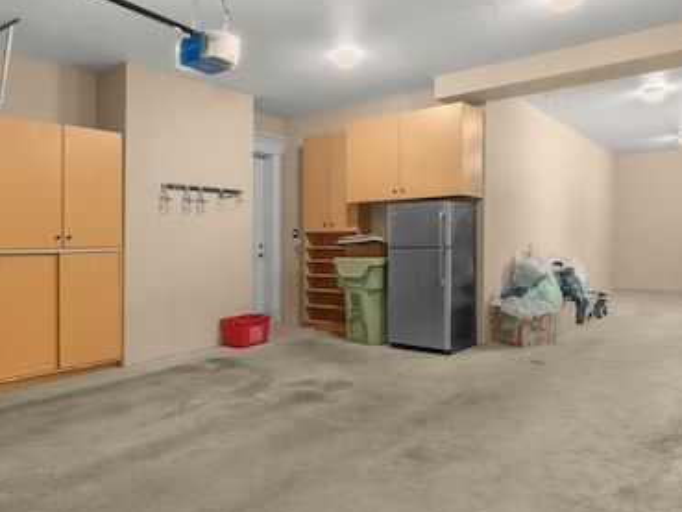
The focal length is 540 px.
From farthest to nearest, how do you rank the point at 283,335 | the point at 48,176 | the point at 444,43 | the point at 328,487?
the point at 283,335 > the point at 444,43 > the point at 48,176 > the point at 328,487

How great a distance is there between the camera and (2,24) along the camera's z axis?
3.77m

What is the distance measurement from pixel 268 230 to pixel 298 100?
1734 mm

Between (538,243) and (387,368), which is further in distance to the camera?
(538,243)

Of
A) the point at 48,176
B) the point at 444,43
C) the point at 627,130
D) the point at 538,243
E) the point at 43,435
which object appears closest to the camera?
the point at 43,435

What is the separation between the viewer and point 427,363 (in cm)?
508

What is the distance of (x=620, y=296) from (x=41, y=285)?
33.3 ft

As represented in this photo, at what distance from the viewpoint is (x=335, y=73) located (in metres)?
5.44

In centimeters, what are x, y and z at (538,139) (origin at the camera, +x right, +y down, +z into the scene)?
(251, -151, 755)

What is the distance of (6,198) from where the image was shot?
12.3 ft

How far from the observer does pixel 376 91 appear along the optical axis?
6.22 metres

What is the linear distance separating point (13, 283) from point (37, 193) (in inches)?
28.6

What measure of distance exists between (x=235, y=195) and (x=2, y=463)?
3783 millimetres

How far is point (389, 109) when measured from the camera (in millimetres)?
6515

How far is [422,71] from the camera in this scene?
5530 mm

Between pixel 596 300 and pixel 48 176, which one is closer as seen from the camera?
pixel 48 176

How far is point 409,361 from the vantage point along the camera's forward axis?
516 cm

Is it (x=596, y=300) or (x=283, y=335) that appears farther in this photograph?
(x=596, y=300)

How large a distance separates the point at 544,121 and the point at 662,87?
1.36 m

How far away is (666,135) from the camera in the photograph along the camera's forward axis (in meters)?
9.88

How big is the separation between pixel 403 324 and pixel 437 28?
9.21 feet

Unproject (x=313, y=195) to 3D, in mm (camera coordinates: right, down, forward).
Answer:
(-388, -769, 6901)

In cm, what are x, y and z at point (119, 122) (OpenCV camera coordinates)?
(-205, -122, 475)
